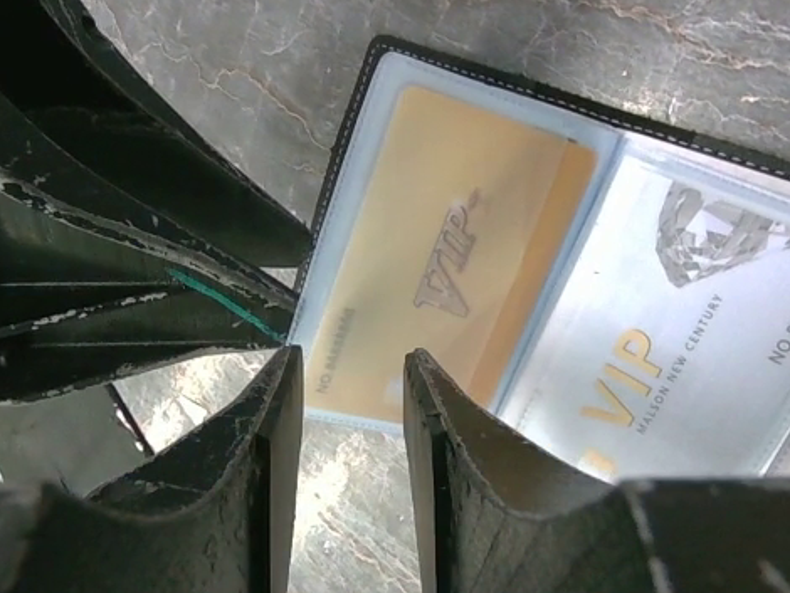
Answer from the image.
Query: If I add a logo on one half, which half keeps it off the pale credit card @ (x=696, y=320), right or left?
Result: left
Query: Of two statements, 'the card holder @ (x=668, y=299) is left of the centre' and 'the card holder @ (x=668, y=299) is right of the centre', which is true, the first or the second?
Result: the second
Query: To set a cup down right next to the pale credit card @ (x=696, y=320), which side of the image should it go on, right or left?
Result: right
